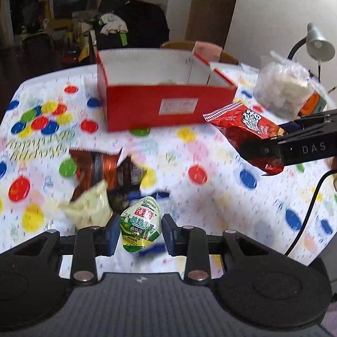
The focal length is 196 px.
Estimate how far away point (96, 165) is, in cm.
26.2
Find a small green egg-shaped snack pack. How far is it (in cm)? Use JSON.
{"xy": [140, 223], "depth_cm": 14.6}
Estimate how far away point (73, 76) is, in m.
0.54
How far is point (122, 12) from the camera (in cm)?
151.6
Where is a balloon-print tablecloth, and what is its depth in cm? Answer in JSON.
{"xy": [216, 196], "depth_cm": 31.0}
